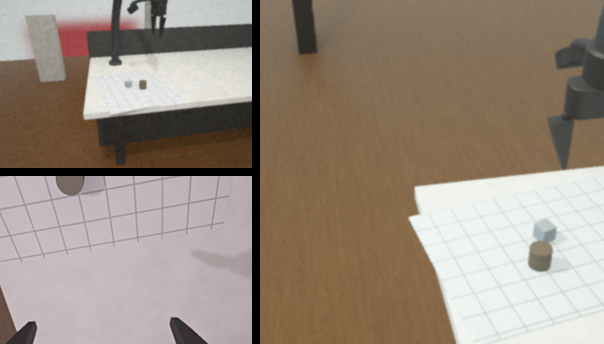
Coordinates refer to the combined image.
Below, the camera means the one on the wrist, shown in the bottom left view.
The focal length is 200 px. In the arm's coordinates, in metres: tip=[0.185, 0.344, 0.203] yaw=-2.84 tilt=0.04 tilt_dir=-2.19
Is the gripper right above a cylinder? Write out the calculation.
Cylinder: pixel (70, 179)
Where the gripper would land: (96, 222)
Offset right in the picture ≈ -0.031 m
Offset up in the picture ≈ 0.067 m
Picture right, in the arm's axes = (cos(yaw), sin(yaw)) = (cos(-2.84), sin(-2.84)) = (-0.955, -0.297)
Picture up, in the arm's axes = (-sin(yaw), cos(yaw)) = (0.297, -0.955)
Move = offset right * picture right + offset up * picture up = -0.031 * (-0.955, -0.297) + 0.067 * (0.297, -0.955) = (0.050, -0.055) m
New position = tip + move = (0.185, 0.344) + (0.050, -0.055) = (0.235, 0.289) m
Length of the move = sqrt(0.050^2 + (-0.055)^2) = 0.074 m
Lined up (within 0.02 m)? 0.074 >= 0.02, so no
